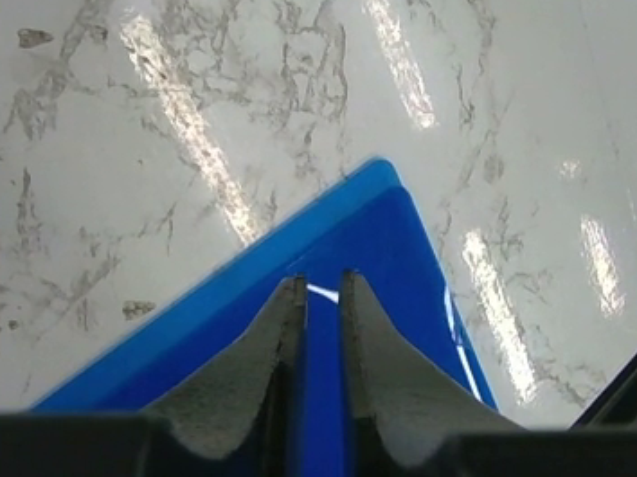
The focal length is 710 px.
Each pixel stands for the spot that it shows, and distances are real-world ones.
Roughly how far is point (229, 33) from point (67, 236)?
83 mm

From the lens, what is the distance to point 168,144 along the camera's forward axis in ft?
0.741

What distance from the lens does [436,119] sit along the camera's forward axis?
0.285 m

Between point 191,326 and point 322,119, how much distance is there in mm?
87

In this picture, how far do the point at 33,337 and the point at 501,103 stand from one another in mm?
208

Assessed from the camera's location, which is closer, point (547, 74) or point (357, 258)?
point (357, 258)

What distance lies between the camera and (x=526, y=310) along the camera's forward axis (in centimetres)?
34.6

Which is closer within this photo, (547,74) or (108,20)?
(108,20)

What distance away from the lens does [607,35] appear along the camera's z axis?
0.334 meters

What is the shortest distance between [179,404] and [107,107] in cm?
15.0

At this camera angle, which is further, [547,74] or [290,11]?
[547,74]

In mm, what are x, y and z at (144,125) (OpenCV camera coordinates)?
(-54, -36, 220)

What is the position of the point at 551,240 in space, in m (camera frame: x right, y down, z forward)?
(0.114, 0.001, 0.344)

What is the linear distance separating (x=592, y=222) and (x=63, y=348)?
0.864ft

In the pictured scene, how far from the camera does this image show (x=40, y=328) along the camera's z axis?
0.217 metres

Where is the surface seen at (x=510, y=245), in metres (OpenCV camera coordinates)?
(0.089, 0.003, 0.328)

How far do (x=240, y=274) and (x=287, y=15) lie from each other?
0.300 ft

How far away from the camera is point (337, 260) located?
0.891ft

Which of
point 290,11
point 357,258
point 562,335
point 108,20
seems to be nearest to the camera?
point 108,20

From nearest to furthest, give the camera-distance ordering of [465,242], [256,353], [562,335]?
[256,353]
[465,242]
[562,335]

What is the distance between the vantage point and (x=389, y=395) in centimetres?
8.5

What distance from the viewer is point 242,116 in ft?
0.780

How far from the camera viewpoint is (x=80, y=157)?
21.2 cm
